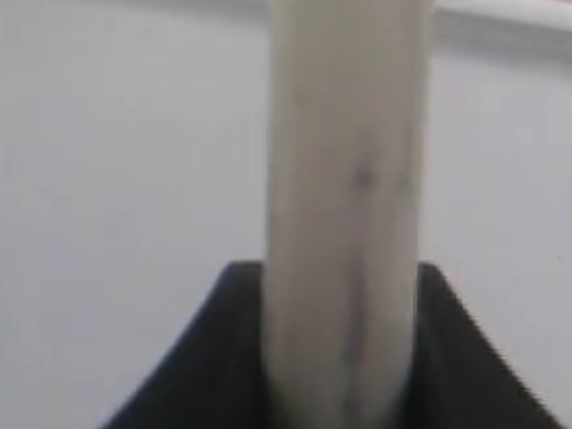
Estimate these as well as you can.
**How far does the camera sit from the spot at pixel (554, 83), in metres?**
0.263 m

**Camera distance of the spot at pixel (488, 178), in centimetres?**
27.1 cm

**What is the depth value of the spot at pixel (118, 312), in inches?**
11.2 in

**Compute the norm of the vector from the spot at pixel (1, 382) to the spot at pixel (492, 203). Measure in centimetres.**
14.1 cm

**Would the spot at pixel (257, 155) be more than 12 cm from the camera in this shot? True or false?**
true

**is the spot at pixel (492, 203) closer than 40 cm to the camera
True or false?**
true

